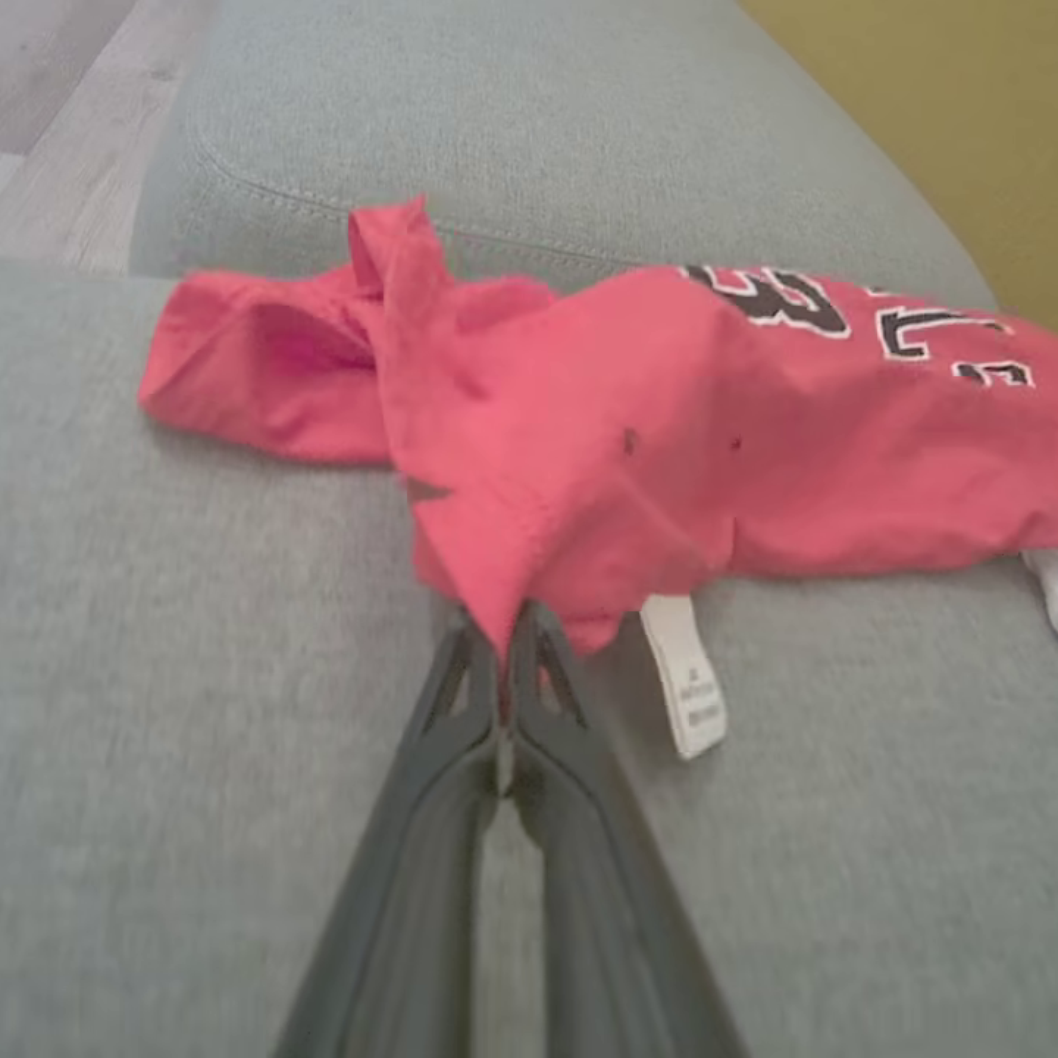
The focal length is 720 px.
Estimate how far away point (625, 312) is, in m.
0.167
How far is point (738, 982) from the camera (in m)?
0.120
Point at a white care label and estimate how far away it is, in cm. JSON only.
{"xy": [684, 678], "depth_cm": 13.9}
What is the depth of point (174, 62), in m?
1.155
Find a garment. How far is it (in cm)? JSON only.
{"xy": [676, 426], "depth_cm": 14.6}
